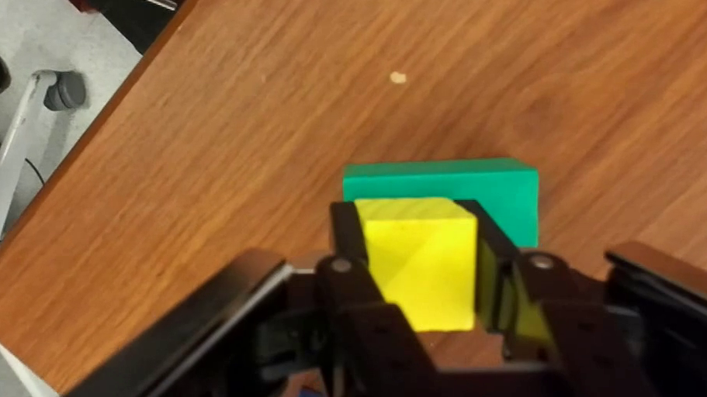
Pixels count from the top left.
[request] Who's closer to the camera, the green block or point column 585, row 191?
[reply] The green block
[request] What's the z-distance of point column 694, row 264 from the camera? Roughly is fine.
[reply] 209 mm
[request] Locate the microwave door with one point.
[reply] Not visible
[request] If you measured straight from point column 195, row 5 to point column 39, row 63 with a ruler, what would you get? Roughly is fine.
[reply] 858 mm
